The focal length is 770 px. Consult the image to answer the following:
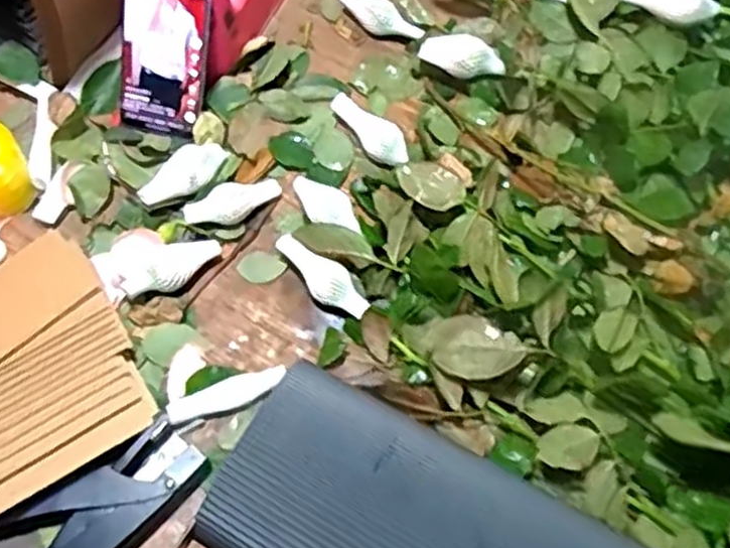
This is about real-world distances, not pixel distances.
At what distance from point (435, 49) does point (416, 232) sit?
0.548 ft

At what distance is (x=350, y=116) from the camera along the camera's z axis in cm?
65.6

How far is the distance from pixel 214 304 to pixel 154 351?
58 millimetres

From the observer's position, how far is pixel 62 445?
539 millimetres

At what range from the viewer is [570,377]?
58.9 cm

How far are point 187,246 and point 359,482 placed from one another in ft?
0.931

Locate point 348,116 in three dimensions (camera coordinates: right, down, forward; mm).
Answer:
(-15, -136, 655)

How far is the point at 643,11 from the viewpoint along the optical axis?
0.685 meters

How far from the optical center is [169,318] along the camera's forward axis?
591 mm

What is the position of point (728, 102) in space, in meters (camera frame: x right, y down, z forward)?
(0.266, -0.130, 0.599)

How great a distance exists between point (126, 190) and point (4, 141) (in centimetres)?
10.6

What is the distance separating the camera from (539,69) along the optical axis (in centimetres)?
67.4

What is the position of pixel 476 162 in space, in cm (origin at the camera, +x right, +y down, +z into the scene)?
(9.2, -9.5, 65.8)

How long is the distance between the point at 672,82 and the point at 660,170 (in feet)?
0.383

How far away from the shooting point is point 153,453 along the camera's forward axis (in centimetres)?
54.7

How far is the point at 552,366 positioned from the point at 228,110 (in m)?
0.337

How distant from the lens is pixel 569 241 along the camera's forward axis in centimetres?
62.1

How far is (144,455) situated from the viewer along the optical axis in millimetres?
544
